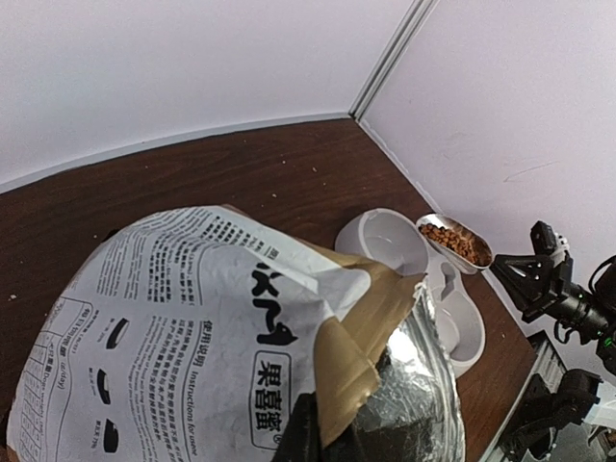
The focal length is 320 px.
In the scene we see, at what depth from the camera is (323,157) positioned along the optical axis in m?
0.622

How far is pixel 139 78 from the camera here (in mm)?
384

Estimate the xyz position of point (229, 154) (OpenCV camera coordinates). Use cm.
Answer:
(-14.9, -14.9, 53.2)

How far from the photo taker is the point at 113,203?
15.55 inches

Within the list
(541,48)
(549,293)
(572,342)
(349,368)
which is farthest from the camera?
(572,342)

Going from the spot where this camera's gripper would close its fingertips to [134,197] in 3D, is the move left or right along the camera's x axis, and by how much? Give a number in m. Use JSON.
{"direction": "left", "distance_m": 0.263}

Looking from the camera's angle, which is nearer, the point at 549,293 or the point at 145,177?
the point at 549,293

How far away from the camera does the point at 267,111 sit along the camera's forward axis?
24.28 inches

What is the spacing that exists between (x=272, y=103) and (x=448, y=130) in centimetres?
38.1

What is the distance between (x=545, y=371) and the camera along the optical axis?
0.540m

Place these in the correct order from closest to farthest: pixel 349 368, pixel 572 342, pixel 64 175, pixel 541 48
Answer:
1. pixel 349 368
2. pixel 64 175
3. pixel 541 48
4. pixel 572 342

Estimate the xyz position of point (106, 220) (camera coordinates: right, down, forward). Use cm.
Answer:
(-28.5, -2.7, 37.7)

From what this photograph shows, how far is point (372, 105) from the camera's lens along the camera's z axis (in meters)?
0.766

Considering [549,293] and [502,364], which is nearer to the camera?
[549,293]

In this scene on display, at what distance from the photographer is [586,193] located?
1.513 ft

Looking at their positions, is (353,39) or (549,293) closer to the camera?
(549,293)

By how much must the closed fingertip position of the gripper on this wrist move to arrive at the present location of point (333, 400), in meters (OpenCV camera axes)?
(0.003, -0.013, -0.020)

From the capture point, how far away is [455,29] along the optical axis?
0.538 metres

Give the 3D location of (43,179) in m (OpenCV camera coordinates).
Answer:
(-0.410, -0.092, 0.363)

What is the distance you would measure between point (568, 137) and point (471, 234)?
317 millimetres

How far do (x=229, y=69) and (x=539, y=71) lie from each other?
0.568 metres

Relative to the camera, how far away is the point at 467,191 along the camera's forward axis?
65.9 cm

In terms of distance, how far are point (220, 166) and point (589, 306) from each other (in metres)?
0.595

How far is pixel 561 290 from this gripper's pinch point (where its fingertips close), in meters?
0.371

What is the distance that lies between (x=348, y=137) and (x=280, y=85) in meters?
0.201

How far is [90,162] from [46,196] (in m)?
0.093

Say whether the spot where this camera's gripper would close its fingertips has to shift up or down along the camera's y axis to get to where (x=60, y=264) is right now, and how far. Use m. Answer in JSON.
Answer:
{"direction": "up", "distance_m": 0.024}
